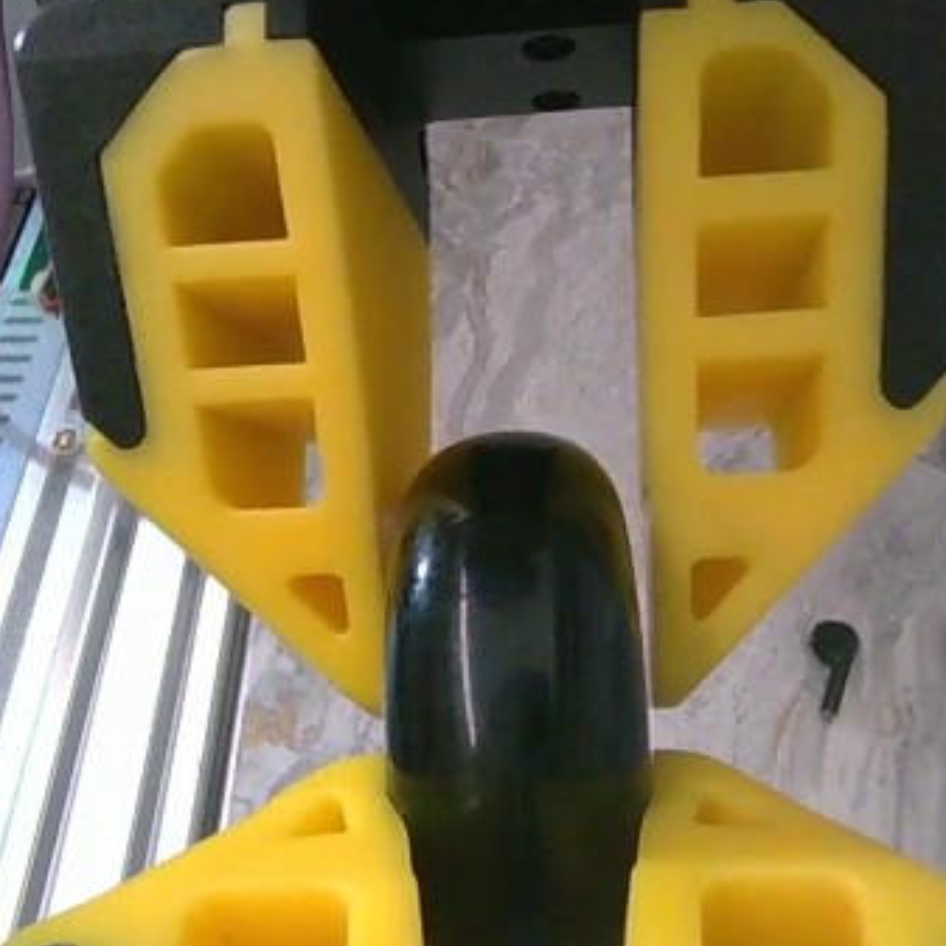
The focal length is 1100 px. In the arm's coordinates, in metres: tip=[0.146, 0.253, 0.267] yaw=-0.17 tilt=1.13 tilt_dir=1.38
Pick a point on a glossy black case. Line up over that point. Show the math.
Glossy black case: pixel (515, 691)
Going straight down, the gripper lands at: (524, 826)
Gap right in the image ≈ -0.002 m
Gap up in the image ≈ 0.002 m
Image right, in the arm's axes = (cos(yaw), sin(yaw)) = (cos(-0.17), sin(-0.17)) = (0.986, -0.169)
Image up, in the arm's axes = (-sin(yaw), cos(yaw)) = (0.169, 0.986)
Move = gap right × image right + gap up × image up = -0.002 × (0.986, -0.169) + 0.002 × (0.169, 0.986) = (-0.002, 0.002) m
Target = tip + move = (0.146, 0.253) + (-0.002, 0.002) = (0.144, 0.255) m
Distance to move = √((-0.002)² + 0.002²) = 0.003 m
Lined up already (within 0.02 m)? 0.003 < 0.02, so yes
